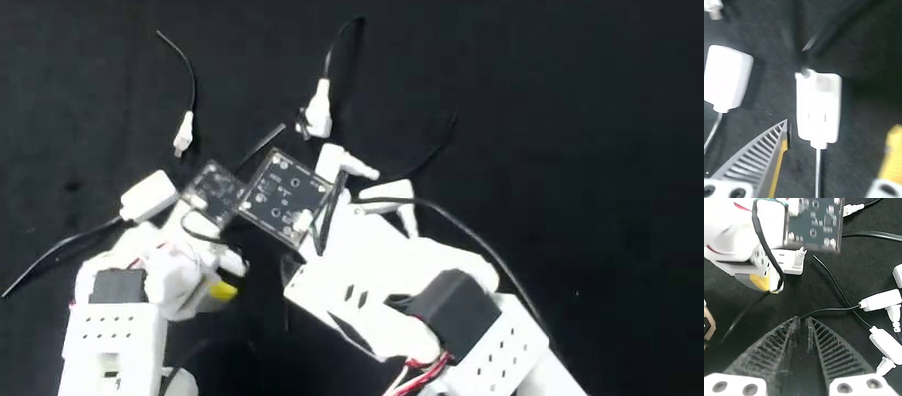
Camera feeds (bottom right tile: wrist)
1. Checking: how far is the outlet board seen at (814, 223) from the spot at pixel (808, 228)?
0.2in
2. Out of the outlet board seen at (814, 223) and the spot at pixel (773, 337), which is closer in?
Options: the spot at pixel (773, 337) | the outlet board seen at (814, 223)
the spot at pixel (773, 337)
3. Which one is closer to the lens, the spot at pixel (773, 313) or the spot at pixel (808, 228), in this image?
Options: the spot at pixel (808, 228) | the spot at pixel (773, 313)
the spot at pixel (808, 228)
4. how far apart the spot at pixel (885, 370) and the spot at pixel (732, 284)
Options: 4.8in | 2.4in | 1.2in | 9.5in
9.5in
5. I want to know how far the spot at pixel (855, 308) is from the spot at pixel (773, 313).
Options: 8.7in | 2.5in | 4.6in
4.6in
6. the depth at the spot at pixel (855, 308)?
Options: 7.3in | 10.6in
10.6in
